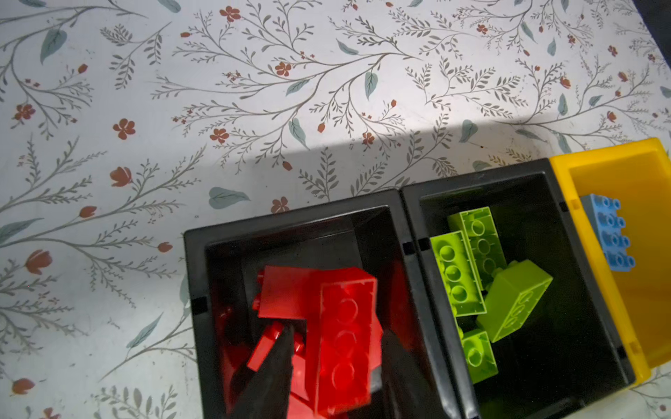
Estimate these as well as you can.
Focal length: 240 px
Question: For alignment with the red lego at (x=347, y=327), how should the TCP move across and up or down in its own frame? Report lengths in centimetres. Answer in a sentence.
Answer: Move the gripper 0.7 cm right and 3.2 cm down.

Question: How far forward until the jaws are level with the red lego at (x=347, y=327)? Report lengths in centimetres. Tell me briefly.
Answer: 3.1 cm.

